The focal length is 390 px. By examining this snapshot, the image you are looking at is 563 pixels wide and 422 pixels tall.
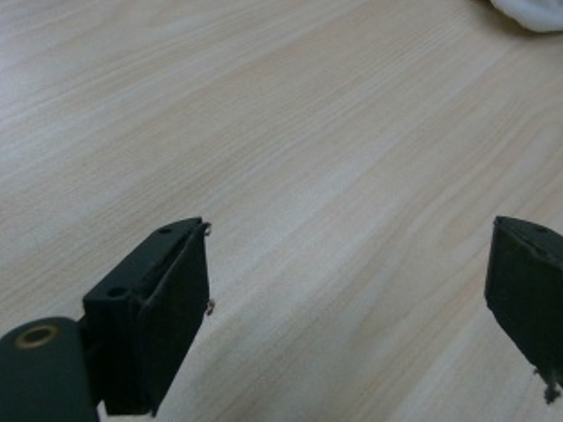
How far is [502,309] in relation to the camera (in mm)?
85

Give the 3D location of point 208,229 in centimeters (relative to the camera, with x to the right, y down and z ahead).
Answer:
(-2.5, 0.7, 14.1)

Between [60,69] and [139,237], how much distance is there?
0.316 feet

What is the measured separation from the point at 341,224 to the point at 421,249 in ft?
0.10

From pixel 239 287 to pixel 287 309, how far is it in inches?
0.70

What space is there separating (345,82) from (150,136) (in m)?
0.09

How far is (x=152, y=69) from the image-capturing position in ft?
0.61

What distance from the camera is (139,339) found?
66 mm

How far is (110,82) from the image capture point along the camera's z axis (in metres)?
0.18

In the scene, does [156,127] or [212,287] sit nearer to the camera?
[212,287]

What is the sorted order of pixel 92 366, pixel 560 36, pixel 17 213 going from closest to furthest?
pixel 92 366 → pixel 17 213 → pixel 560 36

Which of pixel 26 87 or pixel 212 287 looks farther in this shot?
pixel 26 87

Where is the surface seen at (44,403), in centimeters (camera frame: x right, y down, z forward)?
(-2.9, 2.4, 5.1)

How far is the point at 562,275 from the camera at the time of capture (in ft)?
0.22

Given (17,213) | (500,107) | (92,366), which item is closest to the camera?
(92,366)

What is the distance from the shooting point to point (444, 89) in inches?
7.57

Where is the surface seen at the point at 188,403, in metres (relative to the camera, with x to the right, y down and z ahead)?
(-0.026, 0.055, 0.114)

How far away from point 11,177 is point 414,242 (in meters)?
0.15

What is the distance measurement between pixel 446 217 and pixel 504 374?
6.0 centimetres

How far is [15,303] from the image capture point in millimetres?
127

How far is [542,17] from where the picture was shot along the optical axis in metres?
0.22

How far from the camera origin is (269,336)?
12.5 centimetres

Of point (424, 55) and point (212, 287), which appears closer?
point (212, 287)
